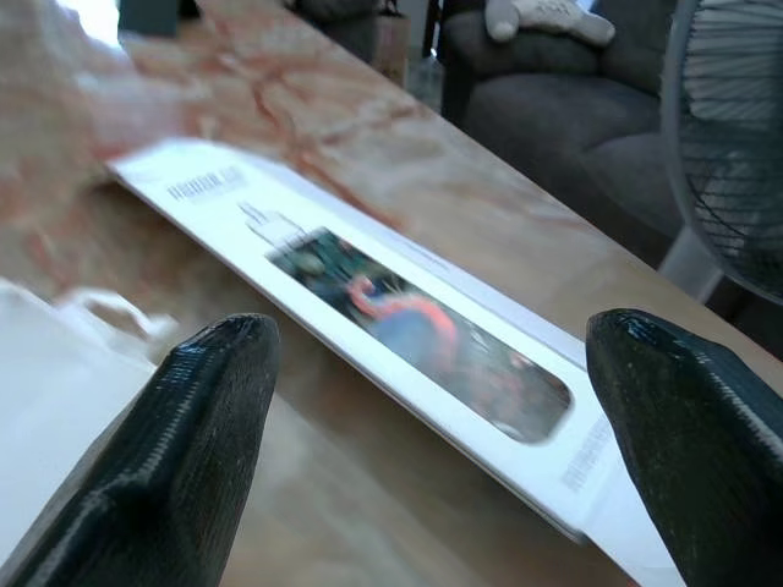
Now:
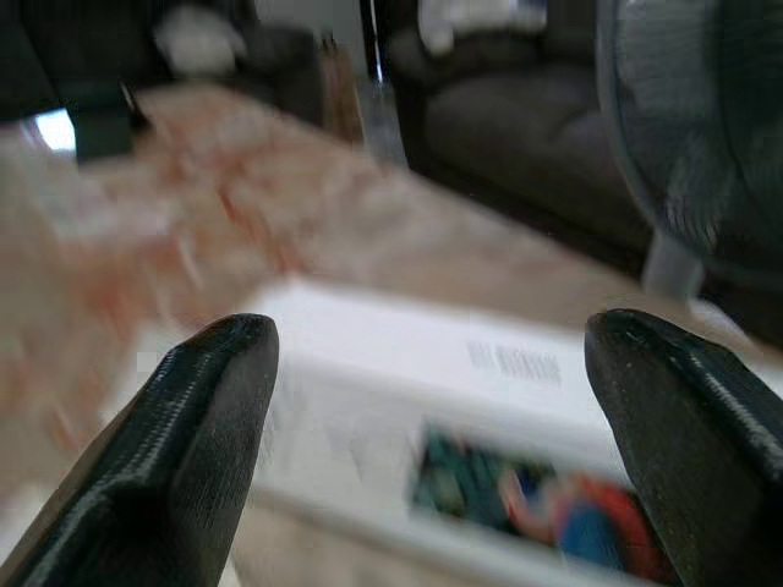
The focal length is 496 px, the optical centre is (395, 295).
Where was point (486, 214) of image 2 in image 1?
[515, 171]
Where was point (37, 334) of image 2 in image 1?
[36, 163]
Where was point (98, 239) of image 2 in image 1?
[120, 97]
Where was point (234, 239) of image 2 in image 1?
[258, 131]
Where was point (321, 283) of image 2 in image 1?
[336, 188]
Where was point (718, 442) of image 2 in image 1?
on the gripper
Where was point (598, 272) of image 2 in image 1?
[615, 247]
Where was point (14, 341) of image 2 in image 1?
[10, 163]
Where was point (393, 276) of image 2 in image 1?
[409, 201]
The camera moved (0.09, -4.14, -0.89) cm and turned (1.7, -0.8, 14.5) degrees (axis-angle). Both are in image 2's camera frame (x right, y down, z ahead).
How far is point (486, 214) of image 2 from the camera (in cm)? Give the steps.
Same point in image 1: (515, 171)
Lens distortion: small
Without the rotation = (515, 171) rotated by (-1.7, 0.8, -14.5) degrees = (488, 159)
Disparity in y = 159 - 214 = -55 px
Pixels from centre = 159 - 295 = -136 px
Depth = (focal length * move down - pixels from centre * move ahead) / disparity = (496 * (-4.14) - (-136) * (-0.89)) / (-55) = (-2053.44 - 121.04) / (-55) = -2174.48 / (-55) = 39.5 cm
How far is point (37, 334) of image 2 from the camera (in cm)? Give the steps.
Same point in image 1: (36, 163)
Lens distortion: small
Without the rotation = (36, 163) rotated by (-1.7, 0.8, -14.5) degrees = (29, 271)
Disparity in y = 271 - 334 = -63 px
Pixels from centre = 271 - 295 = -24 px
Depth = (focal length * move down - pixels from centre * move ahead) / disparity = (496 * (-4.14) - (-24) * (-0.89)) / (-63) = (-2053.44 - 21.36) / (-63) = -2074.8 / (-63) = 32.9 cm
